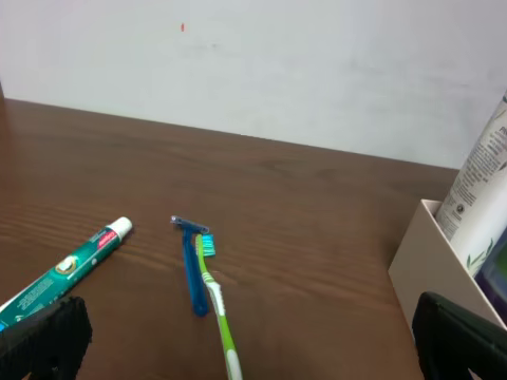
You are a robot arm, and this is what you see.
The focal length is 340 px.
> If the arms must not cross, with one working from the image's left and the other from its right, which object goes to the left arm, the green toothbrush @ (204, 239) or the white cap @ (121, 225)?
A) the green toothbrush
B) the white cap
B
> Which way would a fan aimed from the green toothbrush @ (204, 239) at the teal toothpaste tube @ (54, 284) push the air, left or right as seen by the camera?
A) right
B) left
B
> If the arm reached for the image centre instead of the white cap @ (121, 225), which way would it be off from the white cap @ (121, 225), right or left?
A) right
B) left
A
